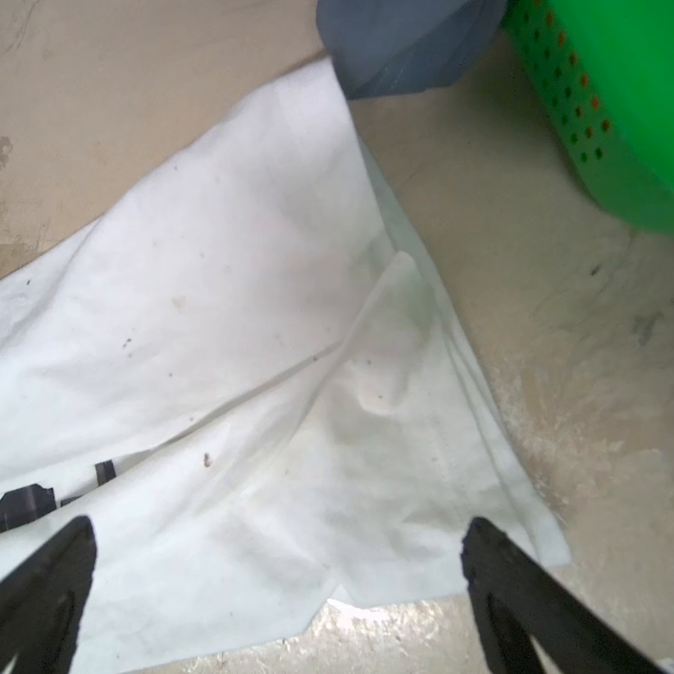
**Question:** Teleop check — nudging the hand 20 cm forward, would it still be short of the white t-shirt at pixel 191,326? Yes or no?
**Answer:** No.

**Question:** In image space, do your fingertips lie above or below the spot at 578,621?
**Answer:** Above.

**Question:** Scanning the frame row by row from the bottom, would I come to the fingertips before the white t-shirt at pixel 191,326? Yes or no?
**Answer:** Yes.

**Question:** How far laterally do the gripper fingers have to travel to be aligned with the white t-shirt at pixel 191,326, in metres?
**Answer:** 0.042 m to the left.

